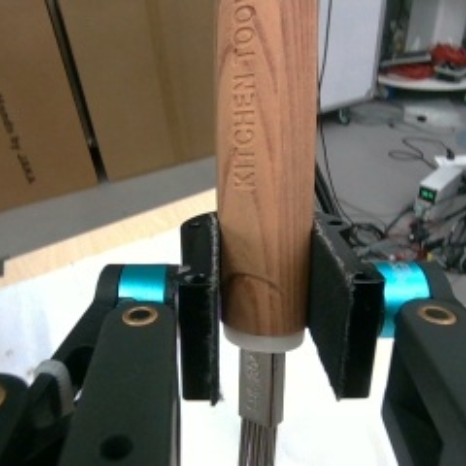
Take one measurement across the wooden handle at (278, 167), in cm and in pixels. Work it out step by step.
Actual size ≈ 2.2 cm
Endpoints: (218, 167), (313, 167)
Apparent size = 313 - 218 = 95 px
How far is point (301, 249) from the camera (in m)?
0.096
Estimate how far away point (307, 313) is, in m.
0.101
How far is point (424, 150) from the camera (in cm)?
208.5
